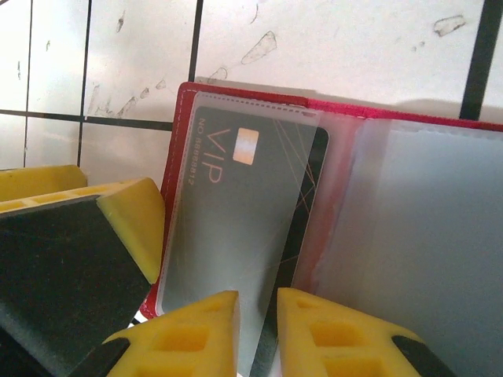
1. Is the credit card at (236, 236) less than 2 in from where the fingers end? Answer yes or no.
yes
